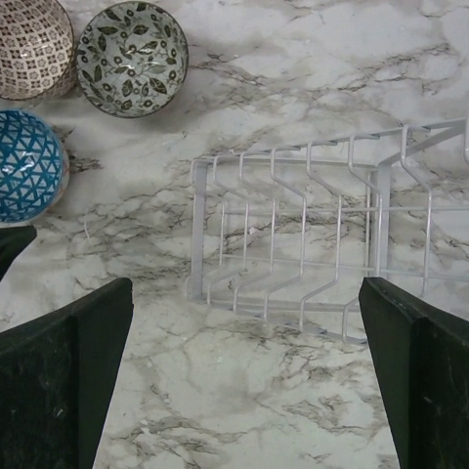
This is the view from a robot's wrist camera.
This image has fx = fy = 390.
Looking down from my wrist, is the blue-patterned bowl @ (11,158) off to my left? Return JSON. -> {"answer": true}
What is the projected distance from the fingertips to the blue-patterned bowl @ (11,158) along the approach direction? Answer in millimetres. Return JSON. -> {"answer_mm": 266}
